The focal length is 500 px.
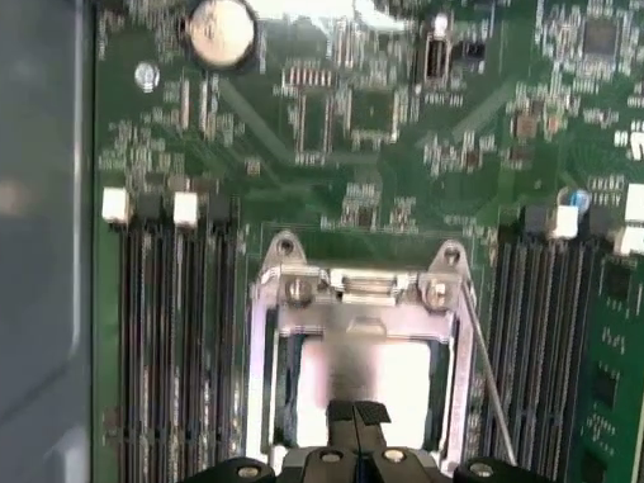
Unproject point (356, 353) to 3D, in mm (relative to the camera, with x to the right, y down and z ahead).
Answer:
(12, 37, 167)

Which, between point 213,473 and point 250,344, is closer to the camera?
point 213,473

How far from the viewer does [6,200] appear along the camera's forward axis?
0.120m

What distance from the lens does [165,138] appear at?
0.531 ft

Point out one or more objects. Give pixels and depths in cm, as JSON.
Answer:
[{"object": "cpu", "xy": [370, 379], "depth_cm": 16.8}, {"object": "motherboard socket", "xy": [358, 301], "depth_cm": 16.5}]

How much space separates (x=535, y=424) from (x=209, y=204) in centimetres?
13.6

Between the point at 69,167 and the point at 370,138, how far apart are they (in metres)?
0.095

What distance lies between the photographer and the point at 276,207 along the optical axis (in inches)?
6.56

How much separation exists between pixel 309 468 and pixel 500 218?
0.106m

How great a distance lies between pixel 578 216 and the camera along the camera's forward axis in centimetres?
15.8

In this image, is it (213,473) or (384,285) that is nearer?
(213,473)

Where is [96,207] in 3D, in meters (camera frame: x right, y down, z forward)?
(-0.073, -0.011, 0.163)

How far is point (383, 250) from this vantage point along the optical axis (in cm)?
17.0

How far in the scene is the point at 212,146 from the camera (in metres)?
0.163

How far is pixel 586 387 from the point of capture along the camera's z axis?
0.171 m

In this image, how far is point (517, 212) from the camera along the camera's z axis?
170 millimetres

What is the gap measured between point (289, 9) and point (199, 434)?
0.476ft

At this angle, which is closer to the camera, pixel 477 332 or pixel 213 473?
pixel 213 473
